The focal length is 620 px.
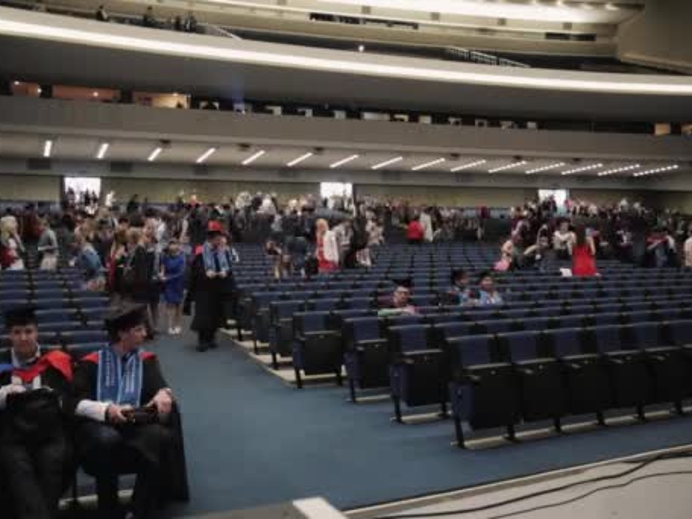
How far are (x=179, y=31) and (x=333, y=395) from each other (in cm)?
1388

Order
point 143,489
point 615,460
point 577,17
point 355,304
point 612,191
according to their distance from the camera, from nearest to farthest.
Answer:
point 143,489 < point 615,460 < point 355,304 < point 577,17 < point 612,191

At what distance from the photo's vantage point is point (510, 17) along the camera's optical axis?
27496 millimetres

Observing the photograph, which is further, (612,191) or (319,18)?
(612,191)

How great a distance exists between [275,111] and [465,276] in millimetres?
16392

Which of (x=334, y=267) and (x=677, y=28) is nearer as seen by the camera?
(x=334, y=267)

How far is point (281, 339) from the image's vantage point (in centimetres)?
728

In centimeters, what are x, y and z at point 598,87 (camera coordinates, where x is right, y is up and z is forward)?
(826, 565, 2108)

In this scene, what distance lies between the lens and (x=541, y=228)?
15.0m

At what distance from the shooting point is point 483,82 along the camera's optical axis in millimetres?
20206

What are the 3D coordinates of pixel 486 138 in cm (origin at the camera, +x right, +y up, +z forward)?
(553, 477, 2512)

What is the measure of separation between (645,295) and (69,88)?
60.0ft

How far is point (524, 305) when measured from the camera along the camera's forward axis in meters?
8.26

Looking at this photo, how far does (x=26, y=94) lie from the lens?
18.9 m

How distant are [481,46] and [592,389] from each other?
81.5 feet

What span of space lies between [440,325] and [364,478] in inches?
95.6

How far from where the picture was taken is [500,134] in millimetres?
25317

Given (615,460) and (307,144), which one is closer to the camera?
(615,460)

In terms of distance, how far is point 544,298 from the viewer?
31.2ft

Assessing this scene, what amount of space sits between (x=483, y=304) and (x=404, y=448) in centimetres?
328

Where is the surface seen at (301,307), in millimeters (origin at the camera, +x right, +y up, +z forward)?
(-570, -605, 7890)

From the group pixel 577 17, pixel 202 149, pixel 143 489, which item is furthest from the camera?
pixel 577 17

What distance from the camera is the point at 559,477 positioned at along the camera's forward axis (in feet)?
14.4
